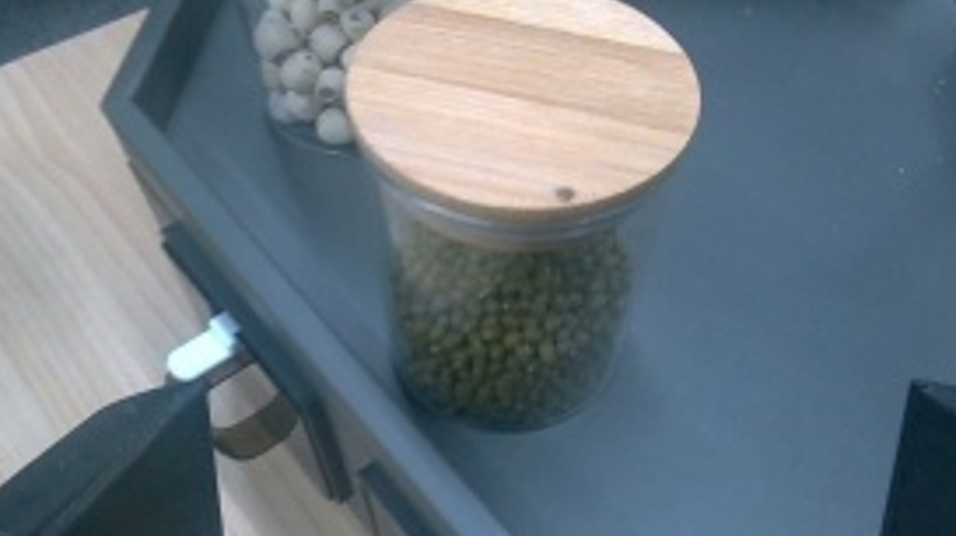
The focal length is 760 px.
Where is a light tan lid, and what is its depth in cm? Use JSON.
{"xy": [520, 85], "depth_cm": 14.5}
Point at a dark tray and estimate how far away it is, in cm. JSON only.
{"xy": [649, 534], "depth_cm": 18.2}
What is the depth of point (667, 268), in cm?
22.3
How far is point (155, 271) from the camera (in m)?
0.37
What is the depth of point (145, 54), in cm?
24.2
